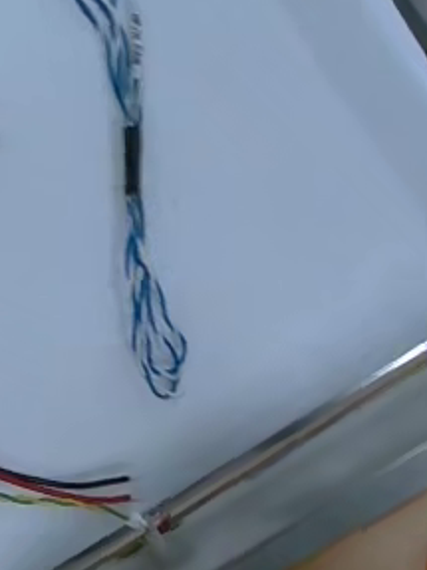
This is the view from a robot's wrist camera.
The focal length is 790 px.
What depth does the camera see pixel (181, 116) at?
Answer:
21.0 cm
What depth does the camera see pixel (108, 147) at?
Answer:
21.0 cm
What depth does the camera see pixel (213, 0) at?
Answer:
20.4 cm
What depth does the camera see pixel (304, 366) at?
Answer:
23.0 cm
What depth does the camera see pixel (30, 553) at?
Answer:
24.0 cm
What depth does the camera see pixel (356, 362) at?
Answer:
23.0 cm
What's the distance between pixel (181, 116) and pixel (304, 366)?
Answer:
7.9 cm
